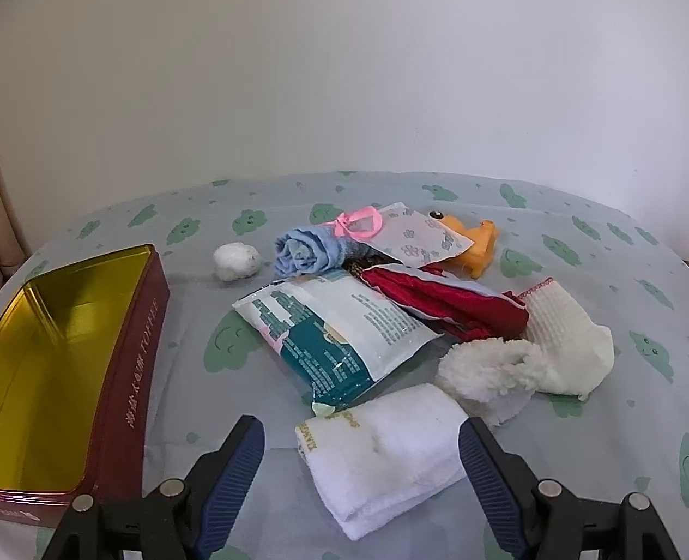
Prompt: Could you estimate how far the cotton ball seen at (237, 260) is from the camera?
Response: Around 29.3 cm

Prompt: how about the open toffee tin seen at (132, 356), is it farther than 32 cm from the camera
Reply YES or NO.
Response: NO

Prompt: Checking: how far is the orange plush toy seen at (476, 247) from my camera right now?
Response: Around 29.5 cm

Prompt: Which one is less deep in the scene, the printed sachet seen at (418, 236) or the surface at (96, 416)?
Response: The surface at (96, 416)

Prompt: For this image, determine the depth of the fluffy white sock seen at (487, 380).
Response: Around 16.3 cm

